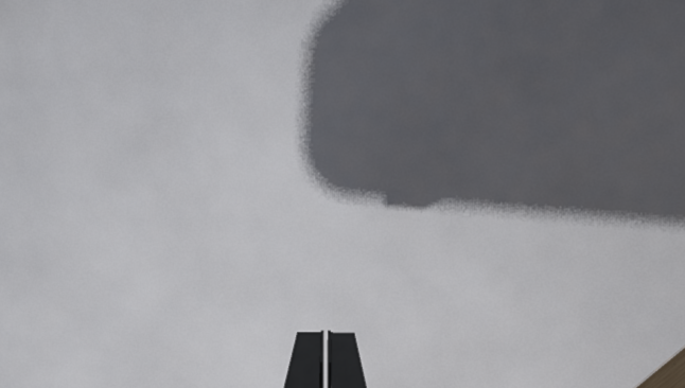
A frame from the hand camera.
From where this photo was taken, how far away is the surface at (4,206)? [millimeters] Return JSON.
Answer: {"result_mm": 254}
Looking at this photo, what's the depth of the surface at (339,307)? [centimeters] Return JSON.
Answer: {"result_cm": 23.7}
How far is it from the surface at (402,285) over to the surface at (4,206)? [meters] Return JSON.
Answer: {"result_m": 0.184}
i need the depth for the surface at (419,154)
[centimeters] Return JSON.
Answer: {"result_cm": 22.8}
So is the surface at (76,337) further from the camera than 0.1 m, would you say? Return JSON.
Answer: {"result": true}
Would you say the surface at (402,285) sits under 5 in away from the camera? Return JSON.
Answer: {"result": false}
